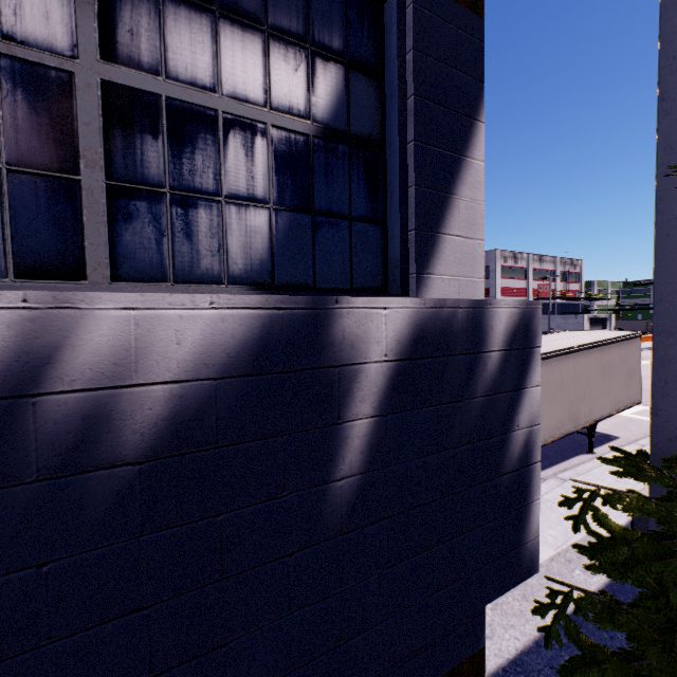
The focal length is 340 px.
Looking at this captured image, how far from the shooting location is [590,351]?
11.5 metres

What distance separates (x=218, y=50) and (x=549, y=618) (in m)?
7.93

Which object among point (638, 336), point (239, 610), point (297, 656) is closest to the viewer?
point (239, 610)

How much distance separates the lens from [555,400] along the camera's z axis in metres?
10.5

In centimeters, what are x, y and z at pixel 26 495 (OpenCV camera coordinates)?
(-75, 38, 82)

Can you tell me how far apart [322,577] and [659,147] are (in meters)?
3.09

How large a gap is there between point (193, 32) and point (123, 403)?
136 centimetres

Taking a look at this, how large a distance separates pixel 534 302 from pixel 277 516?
1.60m

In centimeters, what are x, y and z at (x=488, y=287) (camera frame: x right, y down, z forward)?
(2297, -787, 5194)

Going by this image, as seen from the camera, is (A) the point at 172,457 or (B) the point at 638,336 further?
(B) the point at 638,336

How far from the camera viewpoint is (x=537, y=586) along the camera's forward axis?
6.06 meters

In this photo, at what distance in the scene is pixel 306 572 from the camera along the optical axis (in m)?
1.18

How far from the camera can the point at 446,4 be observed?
1.68 metres

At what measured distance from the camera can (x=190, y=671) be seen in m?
1.01

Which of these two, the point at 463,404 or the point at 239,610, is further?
the point at 463,404

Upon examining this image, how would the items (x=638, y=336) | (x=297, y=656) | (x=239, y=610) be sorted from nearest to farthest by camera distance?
(x=239, y=610)
(x=297, y=656)
(x=638, y=336)

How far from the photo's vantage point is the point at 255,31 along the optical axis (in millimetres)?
1369

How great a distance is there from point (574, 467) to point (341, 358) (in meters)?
13.0

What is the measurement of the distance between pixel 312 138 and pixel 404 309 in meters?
0.87

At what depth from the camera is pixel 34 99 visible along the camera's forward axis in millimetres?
1052

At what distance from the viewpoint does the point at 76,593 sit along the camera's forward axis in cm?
87

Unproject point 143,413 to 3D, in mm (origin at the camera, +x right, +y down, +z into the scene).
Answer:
(-536, 205, 929)

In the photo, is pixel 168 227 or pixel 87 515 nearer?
pixel 87 515
